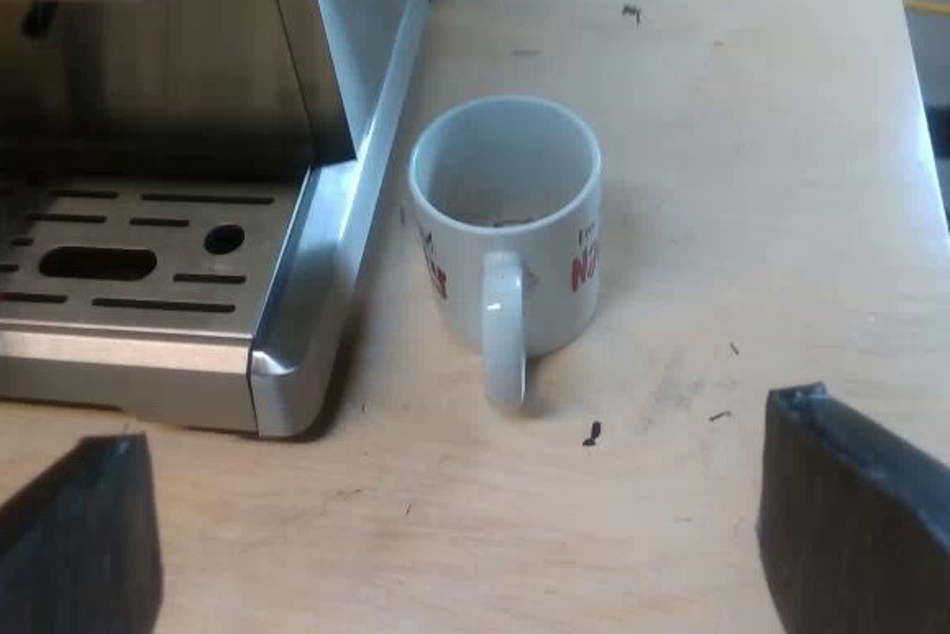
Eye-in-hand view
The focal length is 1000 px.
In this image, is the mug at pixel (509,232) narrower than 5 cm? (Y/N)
N.
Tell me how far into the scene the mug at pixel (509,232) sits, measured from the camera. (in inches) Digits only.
15.8
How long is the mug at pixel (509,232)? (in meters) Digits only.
0.140
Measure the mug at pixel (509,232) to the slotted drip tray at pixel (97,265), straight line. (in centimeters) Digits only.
20.0
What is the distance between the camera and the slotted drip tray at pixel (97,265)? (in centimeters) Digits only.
47.0
